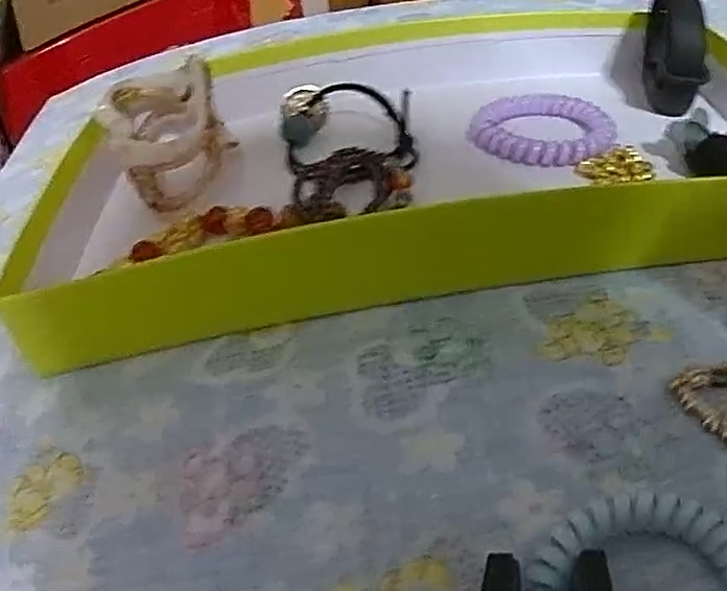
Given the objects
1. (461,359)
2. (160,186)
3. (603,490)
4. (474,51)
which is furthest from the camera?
(474,51)

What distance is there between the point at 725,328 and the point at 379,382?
0.097 m

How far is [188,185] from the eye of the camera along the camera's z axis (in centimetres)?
22.6

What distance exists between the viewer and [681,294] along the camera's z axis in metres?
0.170

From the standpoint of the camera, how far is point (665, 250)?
0.174 meters

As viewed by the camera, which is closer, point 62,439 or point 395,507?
point 395,507

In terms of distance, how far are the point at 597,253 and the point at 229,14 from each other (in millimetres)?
704

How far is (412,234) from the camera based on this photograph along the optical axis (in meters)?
0.167

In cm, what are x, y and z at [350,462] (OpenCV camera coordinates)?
(-0.4, 3.8, 14.7)

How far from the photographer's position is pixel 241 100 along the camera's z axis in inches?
11.33

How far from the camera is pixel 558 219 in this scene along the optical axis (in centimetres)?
16.6

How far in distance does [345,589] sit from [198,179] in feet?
0.509

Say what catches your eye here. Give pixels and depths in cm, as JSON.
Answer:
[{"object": "floral tablecloth", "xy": [237, 481], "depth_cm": 14.9}]

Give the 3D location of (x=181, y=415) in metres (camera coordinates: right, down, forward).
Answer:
(-0.050, 0.030, 0.168)

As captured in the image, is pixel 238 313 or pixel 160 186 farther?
pixel 160 186

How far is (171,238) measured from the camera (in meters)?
0.211

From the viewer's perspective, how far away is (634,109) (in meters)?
0.253

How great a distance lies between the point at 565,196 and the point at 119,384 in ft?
0.448
